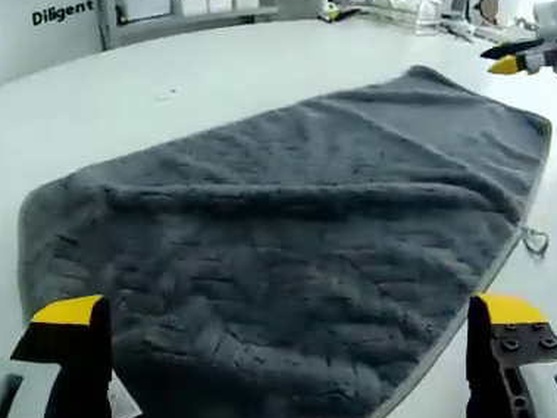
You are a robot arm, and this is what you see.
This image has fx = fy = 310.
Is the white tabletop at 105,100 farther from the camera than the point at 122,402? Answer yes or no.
Yes
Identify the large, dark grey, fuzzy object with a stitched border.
It is a towel or cleaning cloth.
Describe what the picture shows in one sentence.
A dark grey towel is spread out on a white table, with yellow-tipped black gripper fingers at the lower left and right and another yellow-and-black gripper at the upper right.
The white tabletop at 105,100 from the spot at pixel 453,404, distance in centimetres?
59.9 cm
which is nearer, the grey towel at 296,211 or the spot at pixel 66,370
The spot at pixel 66,370
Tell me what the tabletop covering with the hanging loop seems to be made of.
Soft, plush fabric
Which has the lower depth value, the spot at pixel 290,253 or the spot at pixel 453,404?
The spot at pixel 453,404
